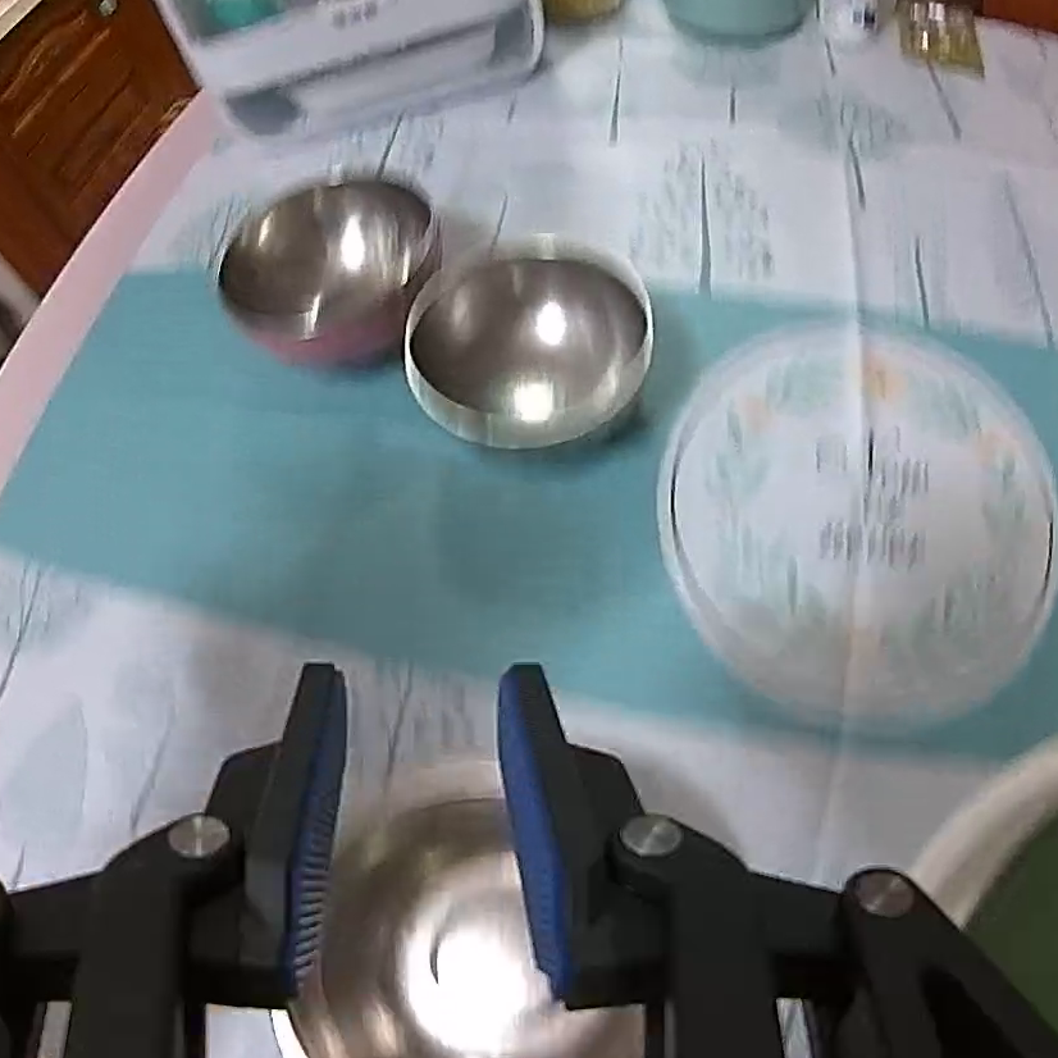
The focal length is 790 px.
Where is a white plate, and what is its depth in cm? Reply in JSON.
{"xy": [861, 521], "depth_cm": 30.8}
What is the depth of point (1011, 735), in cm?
24.2
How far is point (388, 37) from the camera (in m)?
0.467
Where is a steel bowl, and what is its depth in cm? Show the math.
Pixel: (527, 349)
Opposite edges: (406, 343), (652, 343)
Span in the image = 652 - 406 = 246 px
Physical span ≈ 11.0 cm
Distance from the camera = focal length · physical span / span in the image = 790 · 11.0 / 246 = 35.3 cm
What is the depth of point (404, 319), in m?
0.377
